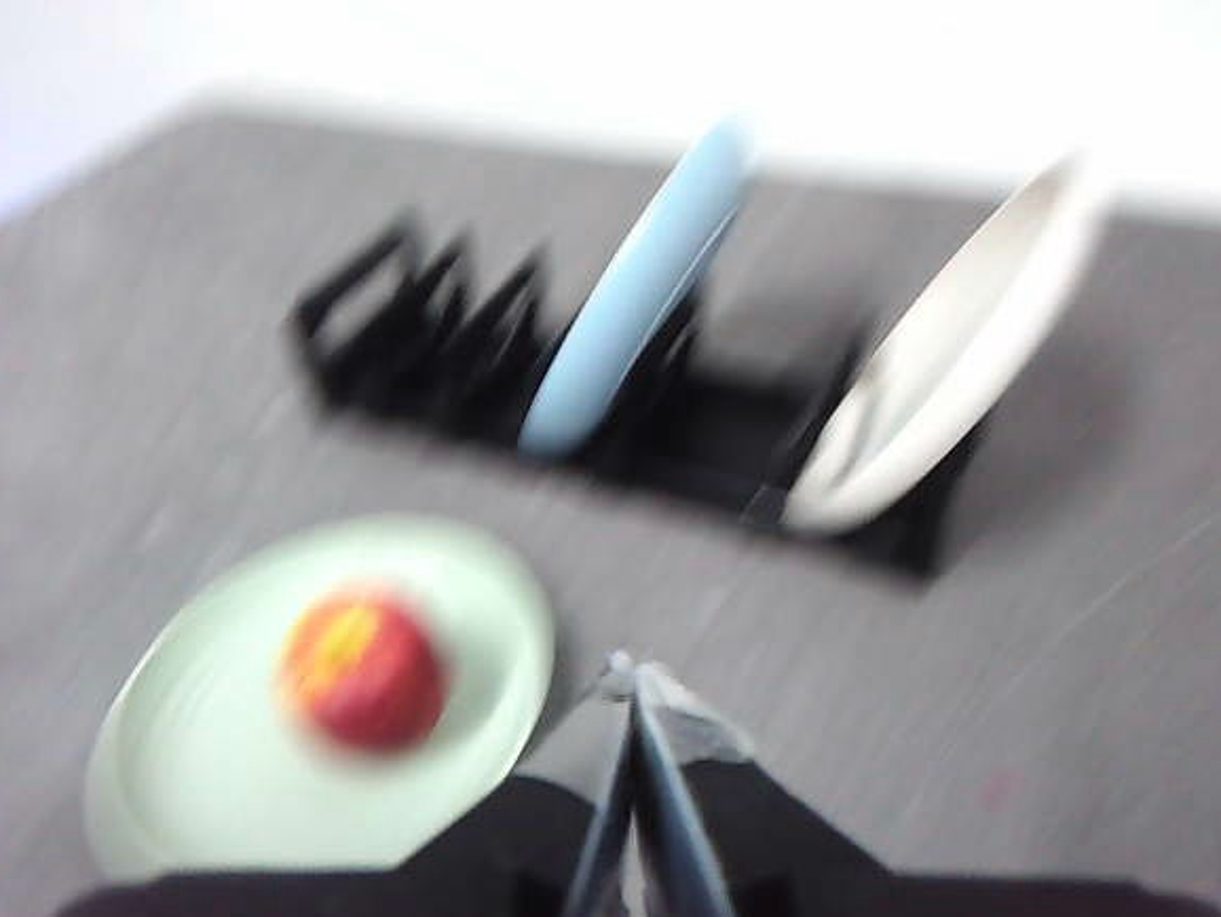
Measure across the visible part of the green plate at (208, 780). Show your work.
Physical size ≈ 19.8 cm
Edges: (113, 704), (548, 682)
Size in the image = √((548 - 113)² + (704 - 682)²) = 436 px
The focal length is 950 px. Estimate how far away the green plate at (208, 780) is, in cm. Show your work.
Depth = focal length · physical size / size in the image = 950 · 19.8 / 436 = 43.1 cm
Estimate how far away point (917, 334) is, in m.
0.538
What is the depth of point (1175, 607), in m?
0.460
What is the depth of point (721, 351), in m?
0.640
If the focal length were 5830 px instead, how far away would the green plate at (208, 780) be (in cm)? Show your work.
Depth = focal length · physical size / size in the image = 5830 · 19.8 / 436 = 264.8 cm
